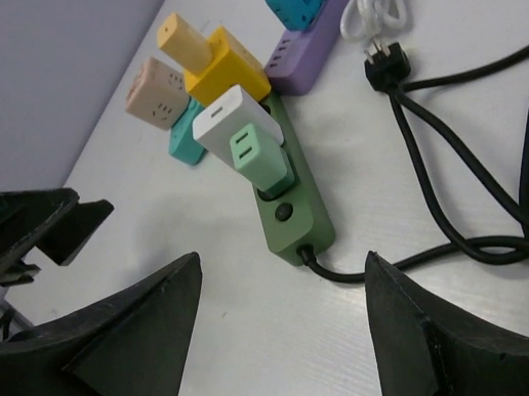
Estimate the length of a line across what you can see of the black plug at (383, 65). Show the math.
Physical size ≈ 3.5 cm
Opposite edges: (367, 77), (404, 52)
Apparent size = sqrt((404 - 367)^2 + (77 - 52)^2) = 45 px
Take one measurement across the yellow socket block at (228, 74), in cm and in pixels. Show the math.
Physical size ≈ 6.7 cm
Opposite edges: (201, 102), (249, 54)
Apparent size = sqrt((249 - 201)^2 + (102 - 54)^2) = 68 px
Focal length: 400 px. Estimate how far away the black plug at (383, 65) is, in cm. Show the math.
Distance from the camera = focal length * physical size / apparent size = 400 * 3.5 / 45 = 31.1 cm
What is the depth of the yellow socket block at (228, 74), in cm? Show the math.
Distance from the camera = focal length * physical size / apparent size = 400 * 6.7 / 68 = 39.4 cm
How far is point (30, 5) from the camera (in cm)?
70.4
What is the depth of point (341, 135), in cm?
35.8
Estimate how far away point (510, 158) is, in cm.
25.6
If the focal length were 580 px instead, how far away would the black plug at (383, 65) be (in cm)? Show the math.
Distance from the camera = focal length * physical size / apparent size = 580 * 3.5 / 45 = 45.1 cm
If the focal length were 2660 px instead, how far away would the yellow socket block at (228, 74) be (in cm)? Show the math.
Distance from the camera = focal length * physical size / apparent size = 2660 * 6.7 / 68 = 262.1 cm
